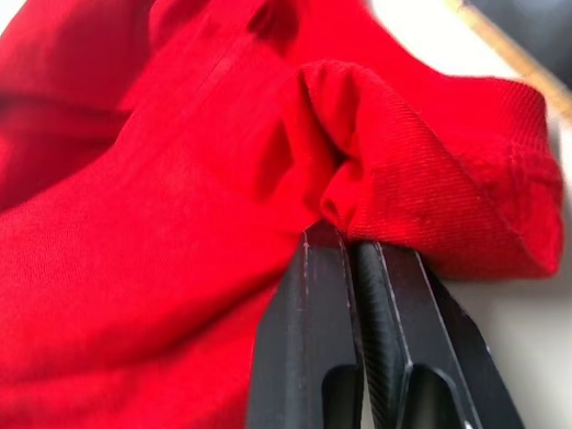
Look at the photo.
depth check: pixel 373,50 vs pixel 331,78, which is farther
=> pixel 373,50
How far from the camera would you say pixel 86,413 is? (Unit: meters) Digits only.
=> 0.102
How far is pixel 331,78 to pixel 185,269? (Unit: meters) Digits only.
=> 0.057
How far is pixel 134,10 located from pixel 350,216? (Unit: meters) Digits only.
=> 0.142
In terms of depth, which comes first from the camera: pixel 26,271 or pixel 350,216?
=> pixel 350,216
